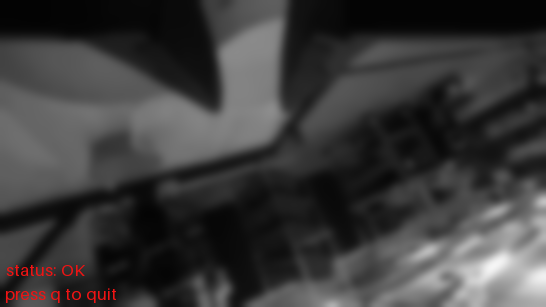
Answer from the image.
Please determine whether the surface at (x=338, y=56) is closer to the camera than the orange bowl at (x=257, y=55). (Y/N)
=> Y
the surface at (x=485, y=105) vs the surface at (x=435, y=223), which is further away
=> surface at (x=435, y=223)
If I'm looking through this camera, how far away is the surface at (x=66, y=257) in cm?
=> 341
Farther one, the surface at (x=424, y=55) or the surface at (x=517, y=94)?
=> surface at (x=517, y=94)
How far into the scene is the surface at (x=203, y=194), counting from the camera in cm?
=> 335
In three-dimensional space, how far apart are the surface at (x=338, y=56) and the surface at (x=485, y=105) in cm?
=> 458
